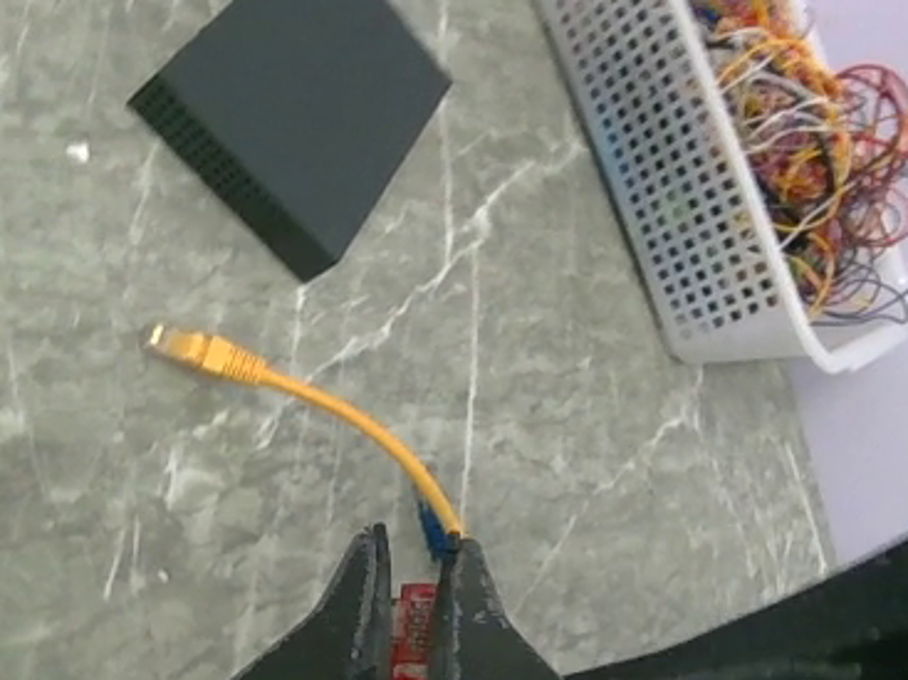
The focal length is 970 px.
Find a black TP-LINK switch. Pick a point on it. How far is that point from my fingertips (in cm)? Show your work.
Where the fingertips would meet: at (428, 557), depth ≈ 14.9 cm
Black TP-LINK switch: at (303, 95), depth ≈ 41.2 cm
Ahead = object depth − fingertip depth = 41.2 − 14.9 = 26.3 cm
Right of the fingertips ≈ -6.4 cm
Down from the fingertips ≈ -16.5 cm
Distance = √(ahead² + right² + down²) = √(26.3² + (-6.4)² + (-16.5)²) = 31.7 cm
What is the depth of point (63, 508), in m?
0.311
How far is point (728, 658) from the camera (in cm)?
16.8
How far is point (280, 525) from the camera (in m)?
0.373
